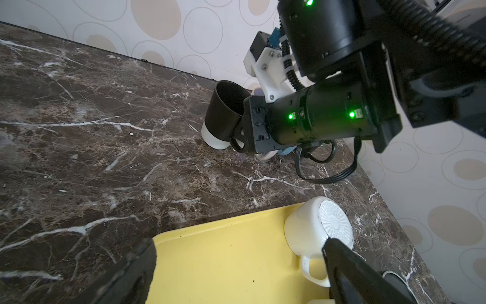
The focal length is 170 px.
If horizontal pixel positions are counted from the image's left edge, is the white cup's value larger or smaller than the gripper's?
larger
Should a rope on the white cup be pulled rightwards to centre it in the frame?
no
